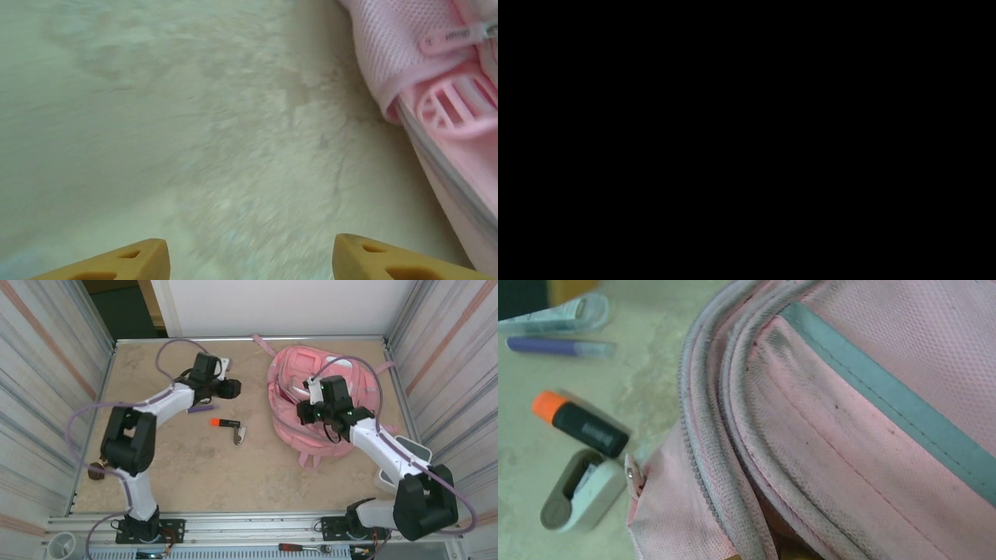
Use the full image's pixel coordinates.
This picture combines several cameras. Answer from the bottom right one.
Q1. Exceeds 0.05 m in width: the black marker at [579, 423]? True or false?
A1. False

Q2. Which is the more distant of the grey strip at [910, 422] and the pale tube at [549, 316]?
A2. The pale tube

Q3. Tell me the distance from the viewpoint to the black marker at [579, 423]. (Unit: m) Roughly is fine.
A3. Roughly 0.29 m

